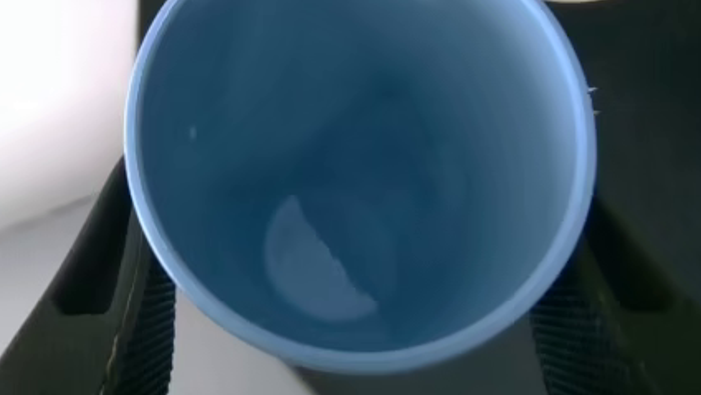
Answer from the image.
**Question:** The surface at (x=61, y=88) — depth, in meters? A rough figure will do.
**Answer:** It's 0.53 m away.

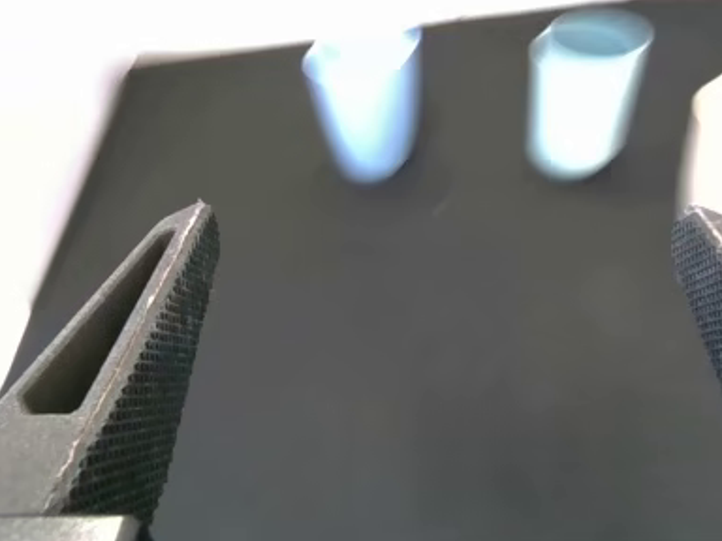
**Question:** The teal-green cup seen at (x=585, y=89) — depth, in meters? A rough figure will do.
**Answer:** It's 0.41 m away.

